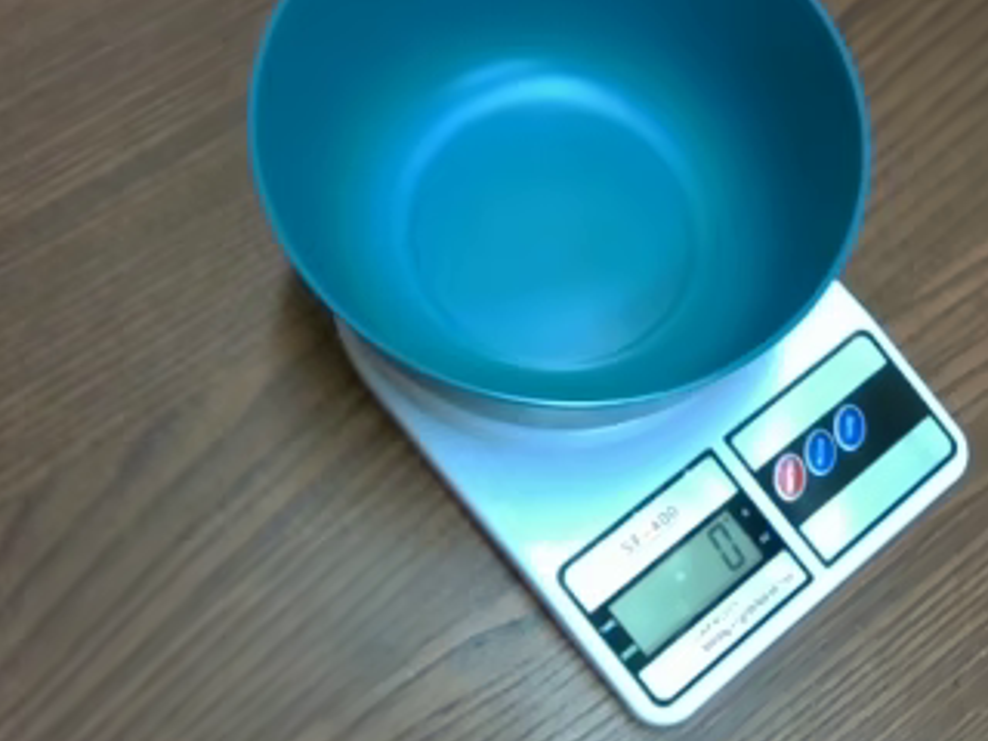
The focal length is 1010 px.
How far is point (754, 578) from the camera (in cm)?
32.9
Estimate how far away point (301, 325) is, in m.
0.352
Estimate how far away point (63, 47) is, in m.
0.369
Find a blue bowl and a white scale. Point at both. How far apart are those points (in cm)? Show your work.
Blue bowl: at (560, 128), depth ≈ 33.5 cm
White scale: at (683, 520), depth ≈ 32.7 cm
Difference in the image plane ≈ 13.7 cm
Depth difference = 33.5 − 32.7 = 0.8 cm
Straight-line distance = √(difference in the image plane² + depth difference²) = √(13.7² + 0.8²) = 13.7 cm
